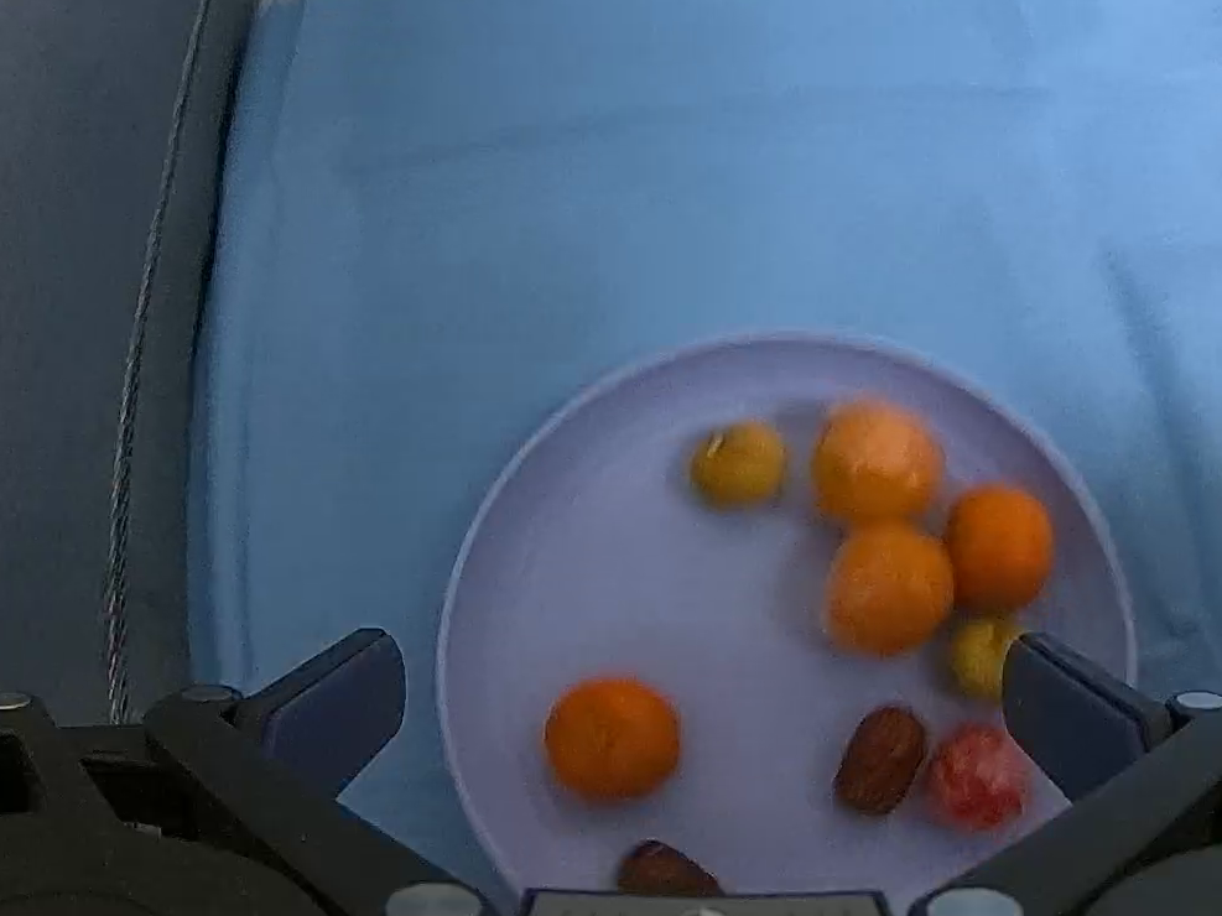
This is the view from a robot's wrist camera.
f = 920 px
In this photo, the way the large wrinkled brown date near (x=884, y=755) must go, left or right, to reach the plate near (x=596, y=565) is left.
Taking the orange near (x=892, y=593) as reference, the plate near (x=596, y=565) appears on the left side in the photo.
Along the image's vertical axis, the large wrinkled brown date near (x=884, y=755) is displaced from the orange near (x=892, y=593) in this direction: down.
